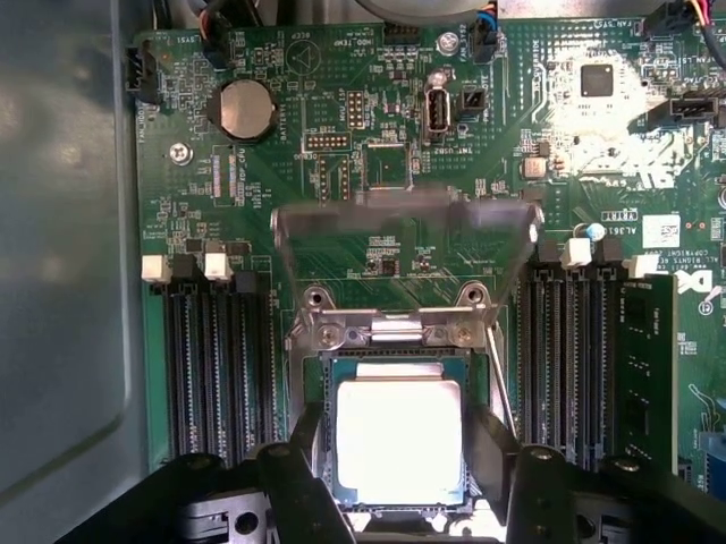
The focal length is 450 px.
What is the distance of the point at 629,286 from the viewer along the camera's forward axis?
14.6cm

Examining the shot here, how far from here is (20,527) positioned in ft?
0.352

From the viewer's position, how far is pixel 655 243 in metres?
0.157

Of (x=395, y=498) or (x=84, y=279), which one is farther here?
(x=395, y=498)

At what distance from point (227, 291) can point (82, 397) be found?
0.170 feet

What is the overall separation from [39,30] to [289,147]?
0.075 metres

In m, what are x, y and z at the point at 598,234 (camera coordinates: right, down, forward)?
(0.078, -0.014, 0.147)

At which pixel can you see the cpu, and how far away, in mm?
[401, 441], 153 mm

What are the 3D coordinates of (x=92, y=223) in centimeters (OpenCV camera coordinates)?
(-8.4, -1.7, 13.8)

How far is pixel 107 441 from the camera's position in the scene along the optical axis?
0.142 m

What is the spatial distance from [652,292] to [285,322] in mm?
119

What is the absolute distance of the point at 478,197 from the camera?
0.157 metres

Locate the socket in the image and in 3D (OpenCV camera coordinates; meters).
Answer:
[398,355], at (0.012, 0.027, 0.154)

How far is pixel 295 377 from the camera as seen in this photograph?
0.515ft

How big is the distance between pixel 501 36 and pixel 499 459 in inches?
5.42

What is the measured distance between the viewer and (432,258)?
0.518 feet

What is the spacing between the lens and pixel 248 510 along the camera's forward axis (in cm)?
8.9

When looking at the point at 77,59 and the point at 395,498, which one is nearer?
the point at 77,59
